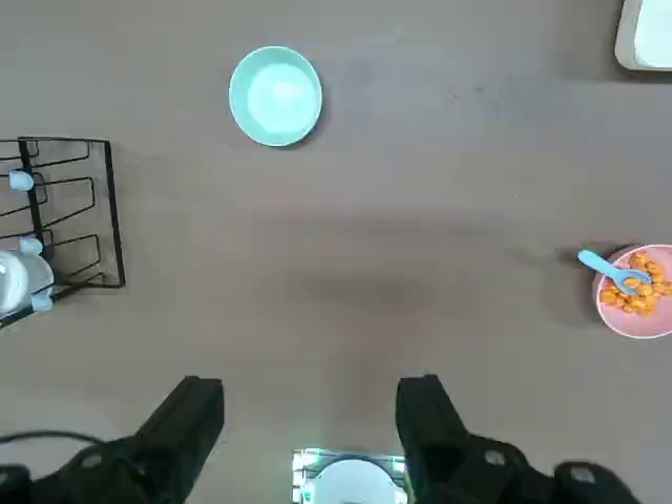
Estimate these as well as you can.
What depth would a depth sensor at the camera report for the blue spoon? (in inches) Answer in JSON. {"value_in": 20.9}
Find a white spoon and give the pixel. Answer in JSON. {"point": null}
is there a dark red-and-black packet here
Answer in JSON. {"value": false}
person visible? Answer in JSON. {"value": false}
